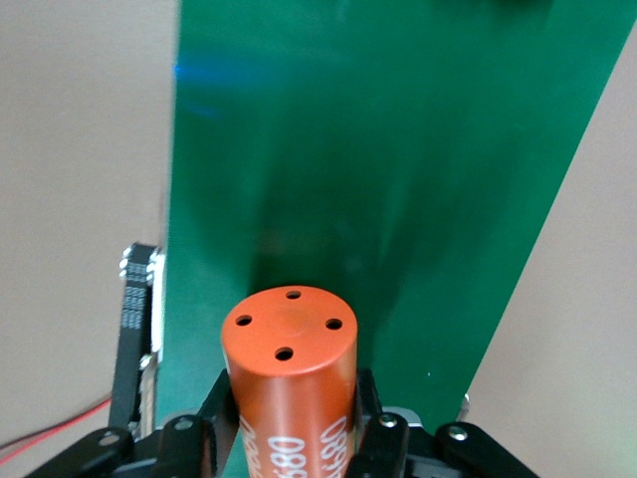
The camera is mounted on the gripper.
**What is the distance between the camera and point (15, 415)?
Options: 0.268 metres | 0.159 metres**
0.268 metres

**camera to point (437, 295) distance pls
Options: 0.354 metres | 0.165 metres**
0.165 metres

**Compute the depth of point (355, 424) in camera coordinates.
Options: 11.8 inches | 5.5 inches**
5.5 inches

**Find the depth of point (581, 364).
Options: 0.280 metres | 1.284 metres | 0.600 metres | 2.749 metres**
0.280 metres

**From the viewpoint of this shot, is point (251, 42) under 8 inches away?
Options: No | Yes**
Yes

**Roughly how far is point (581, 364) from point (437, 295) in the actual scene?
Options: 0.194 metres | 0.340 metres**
0.194 metres

